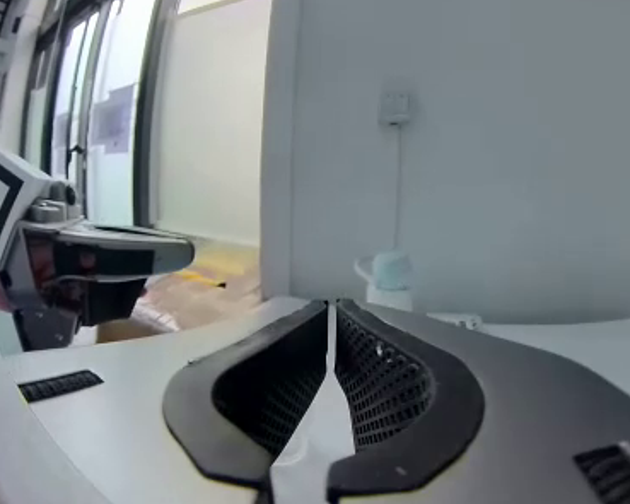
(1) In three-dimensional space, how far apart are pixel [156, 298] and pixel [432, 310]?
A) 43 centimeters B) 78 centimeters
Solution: B) 78 centimeters
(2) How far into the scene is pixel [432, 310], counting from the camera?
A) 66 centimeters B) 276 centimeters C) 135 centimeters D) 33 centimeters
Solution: A) 66 centimeters
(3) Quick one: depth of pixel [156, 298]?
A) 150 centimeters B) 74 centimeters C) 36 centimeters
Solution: B) 74 centimeters
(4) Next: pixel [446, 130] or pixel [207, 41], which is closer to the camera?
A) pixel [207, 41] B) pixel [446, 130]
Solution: B) pixel [446, 130]
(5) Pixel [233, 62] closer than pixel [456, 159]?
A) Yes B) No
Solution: B) No
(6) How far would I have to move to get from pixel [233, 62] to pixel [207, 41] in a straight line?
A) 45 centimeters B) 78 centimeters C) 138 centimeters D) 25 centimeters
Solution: D) 25 centimeters
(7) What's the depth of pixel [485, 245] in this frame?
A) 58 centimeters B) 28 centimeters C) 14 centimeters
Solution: A) 58 centimeters
